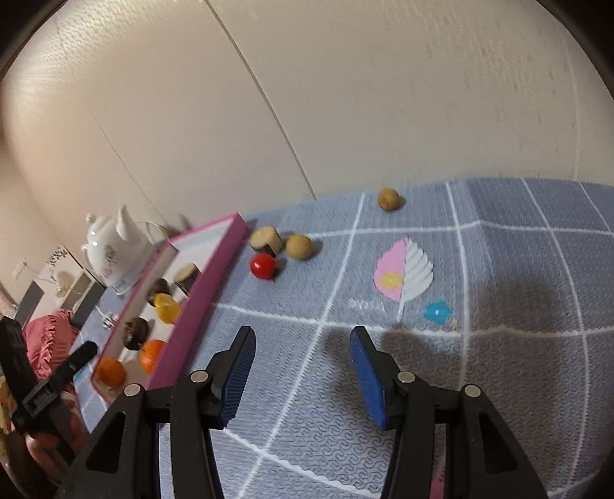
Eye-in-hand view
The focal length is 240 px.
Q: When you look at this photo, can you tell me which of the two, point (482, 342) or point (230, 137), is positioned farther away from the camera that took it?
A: point (230, 137)
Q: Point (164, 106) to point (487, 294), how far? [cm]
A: 46.9 cm
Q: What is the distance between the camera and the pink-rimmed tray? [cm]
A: 27.0 cm
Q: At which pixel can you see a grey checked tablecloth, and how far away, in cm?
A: (499, 288), 12.4 cm
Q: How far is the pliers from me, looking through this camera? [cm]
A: I can't see the pliers here.
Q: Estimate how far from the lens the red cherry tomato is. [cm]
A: 23.0 cm
